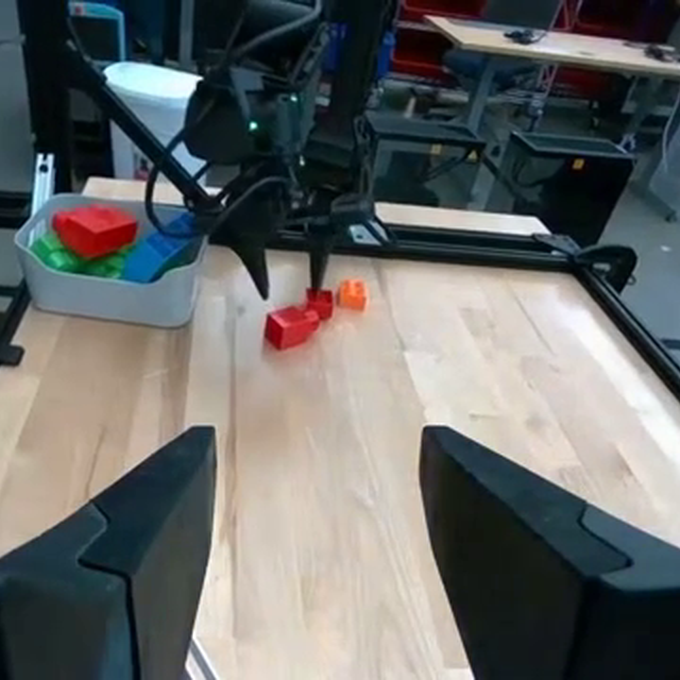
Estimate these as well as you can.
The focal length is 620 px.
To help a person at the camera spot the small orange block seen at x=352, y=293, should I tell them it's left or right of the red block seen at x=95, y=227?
right
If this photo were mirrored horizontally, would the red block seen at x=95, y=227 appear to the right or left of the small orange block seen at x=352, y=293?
right
